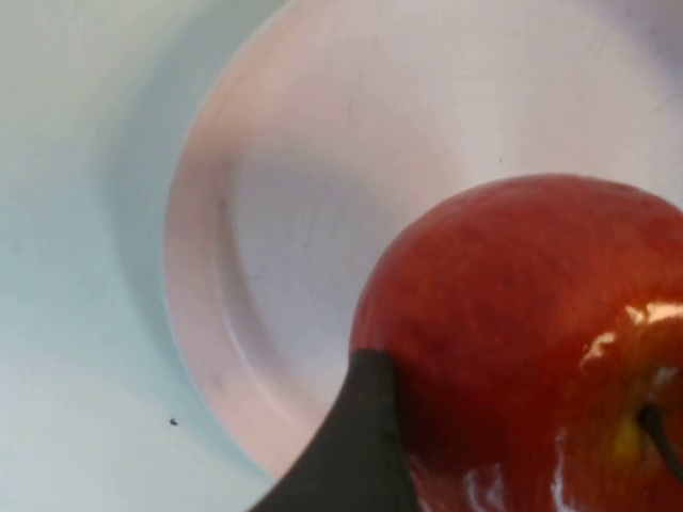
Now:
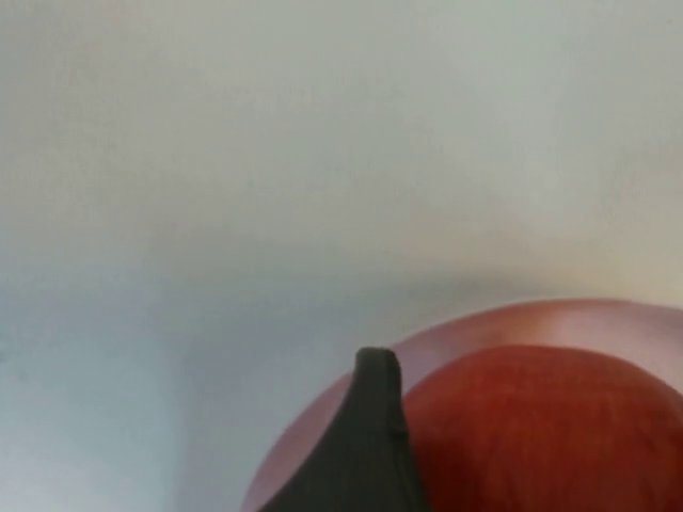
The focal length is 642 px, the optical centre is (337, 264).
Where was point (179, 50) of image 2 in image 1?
out of view
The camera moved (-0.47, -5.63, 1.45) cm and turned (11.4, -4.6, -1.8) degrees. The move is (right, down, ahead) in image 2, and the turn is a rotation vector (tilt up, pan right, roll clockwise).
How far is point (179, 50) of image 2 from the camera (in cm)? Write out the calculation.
In image 1: out of view, so can't triangulate
Depth ~ 18.0 cm
